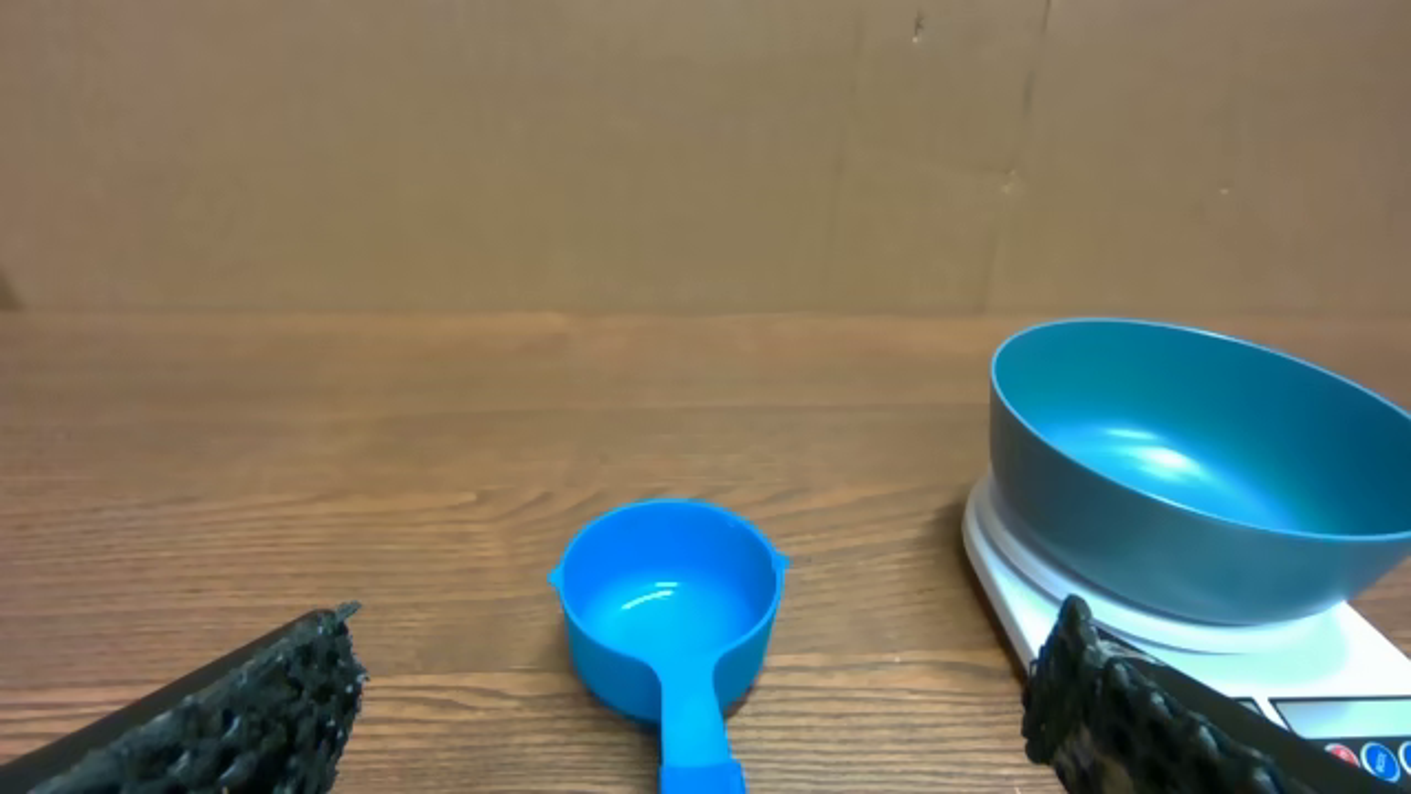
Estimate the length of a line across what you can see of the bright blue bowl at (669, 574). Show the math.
Actual size ≈ 7.4 cm
Opposite edges: (567, 625), (762, 662)
Size in the image = √((762 − 567)² + (662 − 625)²) = 198 px
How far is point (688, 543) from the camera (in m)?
0.317
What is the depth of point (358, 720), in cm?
27.0
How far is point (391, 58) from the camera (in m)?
0.510
